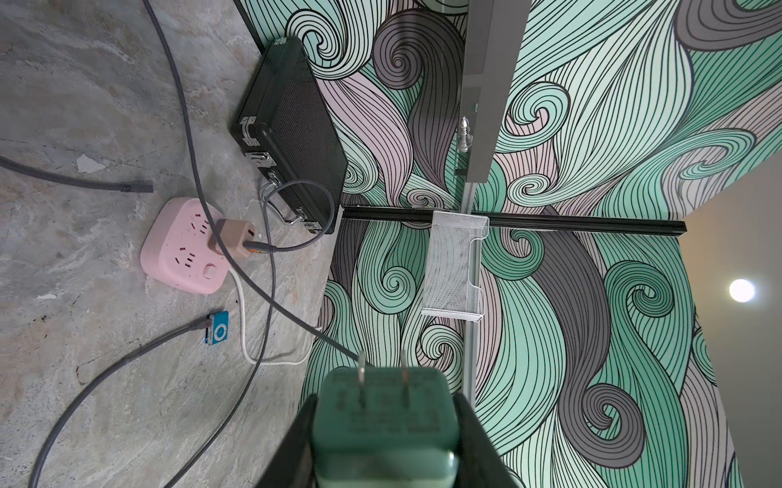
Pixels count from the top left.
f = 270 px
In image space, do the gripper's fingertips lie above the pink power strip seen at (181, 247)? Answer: no
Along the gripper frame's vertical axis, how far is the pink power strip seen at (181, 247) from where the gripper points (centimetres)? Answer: down 5.1 cm
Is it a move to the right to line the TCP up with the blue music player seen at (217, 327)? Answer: no
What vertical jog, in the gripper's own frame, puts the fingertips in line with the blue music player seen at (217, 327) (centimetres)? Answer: down 18.2 cm
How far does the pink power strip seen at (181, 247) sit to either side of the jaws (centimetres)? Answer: left 23.2 cm
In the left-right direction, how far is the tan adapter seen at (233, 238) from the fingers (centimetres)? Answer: left 18.9 cm
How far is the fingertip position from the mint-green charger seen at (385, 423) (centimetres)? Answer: 2.4 cm
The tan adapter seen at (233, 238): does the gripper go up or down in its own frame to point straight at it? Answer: down
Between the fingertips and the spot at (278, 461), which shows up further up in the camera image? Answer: the fingertips
